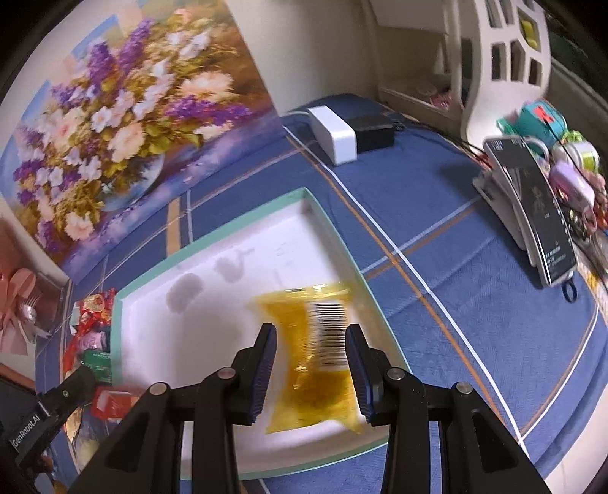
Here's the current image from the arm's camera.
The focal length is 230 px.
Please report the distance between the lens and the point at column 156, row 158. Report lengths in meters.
The distance from the camera to the point at column 156, row 158 is 0.298 m.
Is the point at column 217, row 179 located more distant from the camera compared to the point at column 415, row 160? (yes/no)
Yes.
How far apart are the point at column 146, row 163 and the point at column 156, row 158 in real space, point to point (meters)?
From the point at column 146, row 163 to the point at column 156, row 158 it is 0.022 m.
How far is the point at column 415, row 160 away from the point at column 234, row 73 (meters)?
A straight line from the point at column 415, row 160 to the point at column 234, row 73 would be 0.299 m long.
